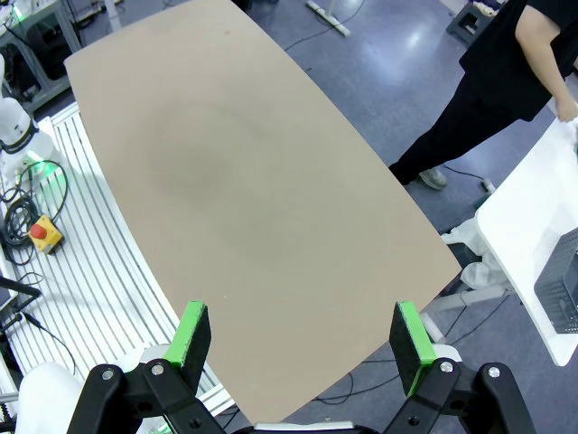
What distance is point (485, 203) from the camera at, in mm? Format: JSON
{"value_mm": 811}
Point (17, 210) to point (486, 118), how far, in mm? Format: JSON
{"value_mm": 1566}
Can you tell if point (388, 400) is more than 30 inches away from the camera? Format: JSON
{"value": true}
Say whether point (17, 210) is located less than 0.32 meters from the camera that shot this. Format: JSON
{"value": false}
